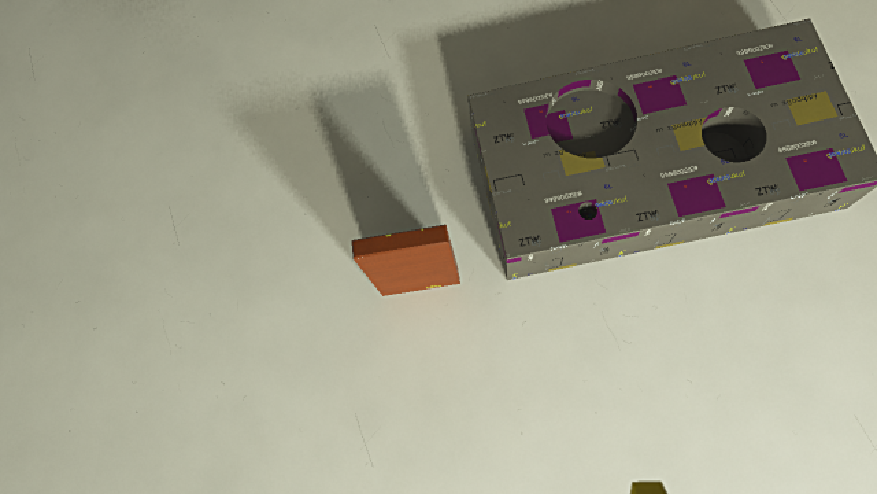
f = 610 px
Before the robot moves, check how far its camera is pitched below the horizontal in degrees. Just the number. 70
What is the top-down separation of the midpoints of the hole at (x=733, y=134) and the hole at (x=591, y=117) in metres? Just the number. 0.069
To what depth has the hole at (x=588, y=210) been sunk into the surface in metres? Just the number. 0.014
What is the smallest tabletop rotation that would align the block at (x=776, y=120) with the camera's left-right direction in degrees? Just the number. 11
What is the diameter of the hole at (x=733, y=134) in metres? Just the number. 0.031
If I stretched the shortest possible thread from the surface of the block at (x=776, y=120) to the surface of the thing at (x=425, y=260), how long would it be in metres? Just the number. 0.024
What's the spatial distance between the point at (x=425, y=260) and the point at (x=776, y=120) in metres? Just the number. 0.187
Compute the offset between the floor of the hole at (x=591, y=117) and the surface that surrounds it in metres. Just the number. 0.010
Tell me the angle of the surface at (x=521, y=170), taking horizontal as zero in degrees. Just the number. 0
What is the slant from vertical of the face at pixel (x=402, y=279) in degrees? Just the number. 0
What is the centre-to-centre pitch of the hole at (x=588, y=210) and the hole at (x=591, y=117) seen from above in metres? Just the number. 0.051
